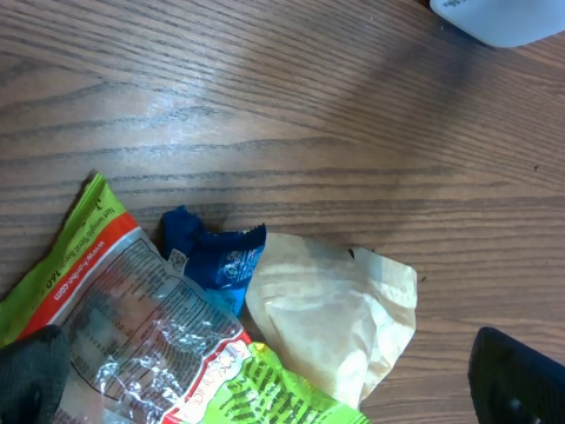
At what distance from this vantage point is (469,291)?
32.7 centimetres

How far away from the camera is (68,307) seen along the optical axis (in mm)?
155

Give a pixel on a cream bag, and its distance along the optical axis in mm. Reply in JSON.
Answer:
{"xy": [327, 312], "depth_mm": 206}

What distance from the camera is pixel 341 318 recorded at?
20.6 cm

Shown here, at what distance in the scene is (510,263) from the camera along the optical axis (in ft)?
1.133

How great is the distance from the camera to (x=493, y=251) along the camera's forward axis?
0.332m

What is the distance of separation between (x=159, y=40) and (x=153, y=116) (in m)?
0.037

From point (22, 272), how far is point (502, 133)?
340mm

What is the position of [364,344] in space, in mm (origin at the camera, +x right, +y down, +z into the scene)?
(44, 71, 207)

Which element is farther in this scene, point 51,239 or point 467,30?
point 467,30

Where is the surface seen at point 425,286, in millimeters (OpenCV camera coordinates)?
(111, 58, 303)

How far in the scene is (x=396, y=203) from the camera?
274 millimetres

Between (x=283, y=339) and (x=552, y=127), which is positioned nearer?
(x=283, y=339)

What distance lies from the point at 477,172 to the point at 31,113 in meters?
0.301

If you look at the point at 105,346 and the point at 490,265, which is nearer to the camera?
the point at 105,346

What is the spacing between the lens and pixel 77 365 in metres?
0.089

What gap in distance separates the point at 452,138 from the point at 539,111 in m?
0.099

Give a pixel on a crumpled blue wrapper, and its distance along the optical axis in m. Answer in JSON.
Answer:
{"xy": [215, 254], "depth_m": 0.180}

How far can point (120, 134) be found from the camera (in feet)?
0.615
